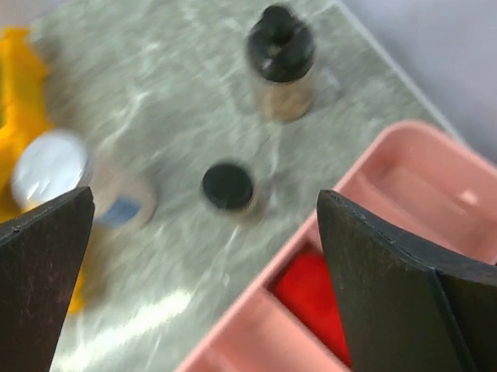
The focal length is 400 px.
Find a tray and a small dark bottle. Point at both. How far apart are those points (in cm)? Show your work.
Tray: pixel (430, 193), depth ≈ 32.4 cm
Small dark bottle: pixel (229, 188), depth ≈ 30.1 cm
Difference across the image ≈ 16.7 cm
Depth difference = 32.4 − 30.1 = 2.3 cm
Total distance = √(difference across the image² + depth difference²) = √(16.7² + 2.3²) = 16.9 cm
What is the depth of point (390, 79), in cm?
41.2
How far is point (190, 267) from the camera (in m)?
0.39
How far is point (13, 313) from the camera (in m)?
0.10
